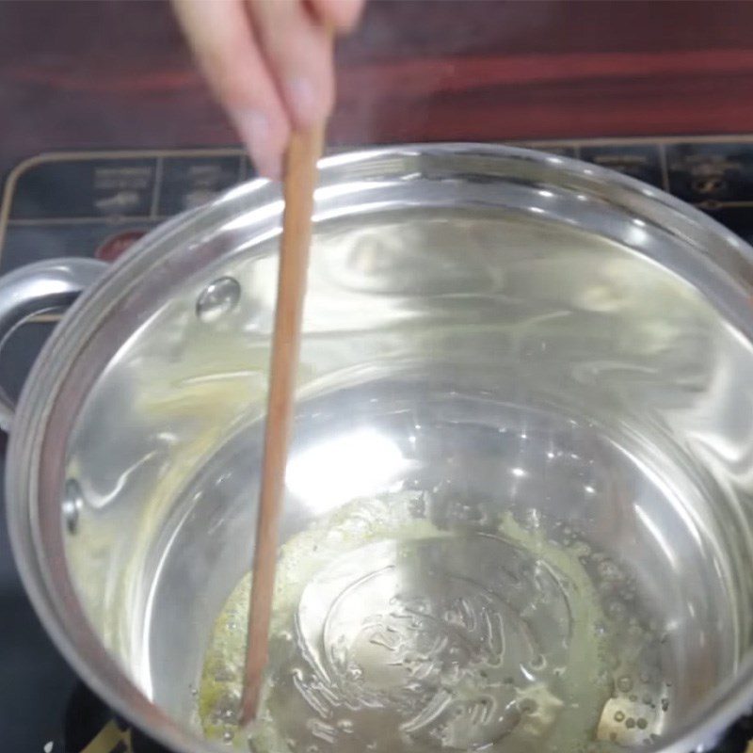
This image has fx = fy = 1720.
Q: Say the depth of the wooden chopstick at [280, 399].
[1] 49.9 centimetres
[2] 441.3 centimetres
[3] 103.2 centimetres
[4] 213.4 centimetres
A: 1
